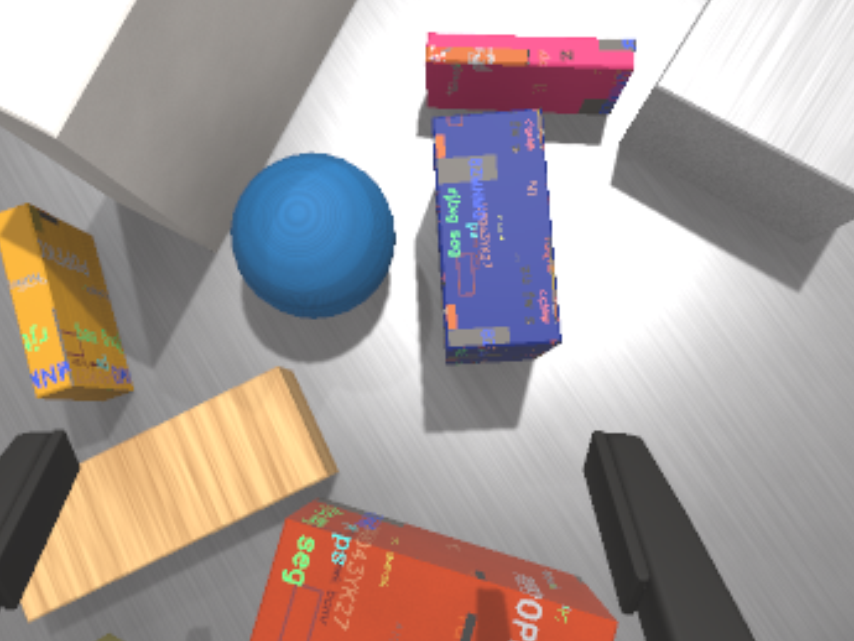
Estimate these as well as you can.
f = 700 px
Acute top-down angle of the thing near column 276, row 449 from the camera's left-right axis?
26 degrees
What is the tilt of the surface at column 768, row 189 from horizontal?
90 degrees
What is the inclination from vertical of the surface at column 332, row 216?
67 degrees
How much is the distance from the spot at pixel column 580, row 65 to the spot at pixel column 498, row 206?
6.8 centimeters
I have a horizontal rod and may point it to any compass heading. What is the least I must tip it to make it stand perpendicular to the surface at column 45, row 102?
90 degrees
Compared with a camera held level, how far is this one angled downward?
82 degrees
